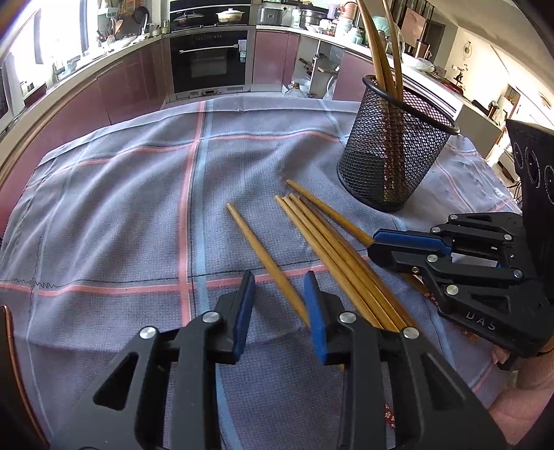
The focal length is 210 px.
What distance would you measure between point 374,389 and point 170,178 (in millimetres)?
189

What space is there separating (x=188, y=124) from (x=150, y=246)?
6.08 inches

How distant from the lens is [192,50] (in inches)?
54.22

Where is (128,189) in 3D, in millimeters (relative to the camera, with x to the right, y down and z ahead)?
(-129, -29, 148)

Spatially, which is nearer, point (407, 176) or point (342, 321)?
point (342, 321)

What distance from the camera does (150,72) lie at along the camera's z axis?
3.781ft

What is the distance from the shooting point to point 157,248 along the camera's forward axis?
0.420 ft

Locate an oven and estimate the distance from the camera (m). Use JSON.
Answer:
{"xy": [208, 62], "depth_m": 1.573}

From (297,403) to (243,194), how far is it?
5.82 inches

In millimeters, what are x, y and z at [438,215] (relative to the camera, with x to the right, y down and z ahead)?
(169, -8, 180)

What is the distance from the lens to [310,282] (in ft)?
0.35

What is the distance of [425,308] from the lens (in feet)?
0.41

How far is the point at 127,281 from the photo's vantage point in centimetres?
11.0

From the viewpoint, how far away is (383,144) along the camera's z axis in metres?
0.14

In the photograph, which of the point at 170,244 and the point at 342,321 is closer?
the point at 342,321

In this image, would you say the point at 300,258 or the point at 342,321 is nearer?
the point at 342,321

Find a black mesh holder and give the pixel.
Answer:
[391,159]

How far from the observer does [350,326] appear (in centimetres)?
7.0

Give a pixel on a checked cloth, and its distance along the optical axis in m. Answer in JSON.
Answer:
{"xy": [139, 215], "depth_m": 0.138}

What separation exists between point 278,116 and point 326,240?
0.571ft
